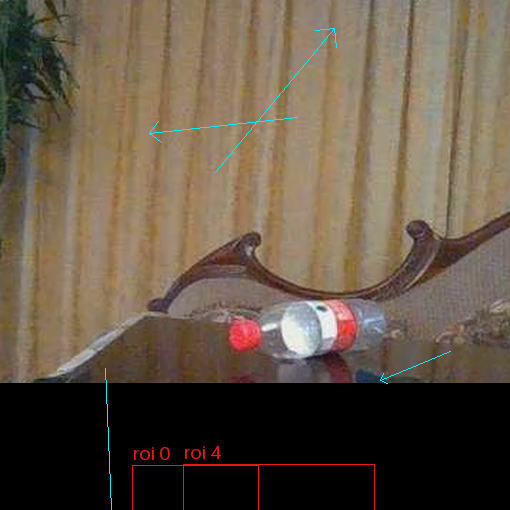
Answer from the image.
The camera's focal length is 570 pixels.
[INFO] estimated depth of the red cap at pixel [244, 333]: 0.6 m
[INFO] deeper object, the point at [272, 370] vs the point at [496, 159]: The point at [496, 159]
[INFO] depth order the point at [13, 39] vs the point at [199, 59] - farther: The point at [199, 59]
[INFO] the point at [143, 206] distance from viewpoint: 2.5 m
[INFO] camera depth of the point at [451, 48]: 2.5 m
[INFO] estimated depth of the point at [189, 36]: 2.5 m
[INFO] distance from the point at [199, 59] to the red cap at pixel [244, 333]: 2.1 m
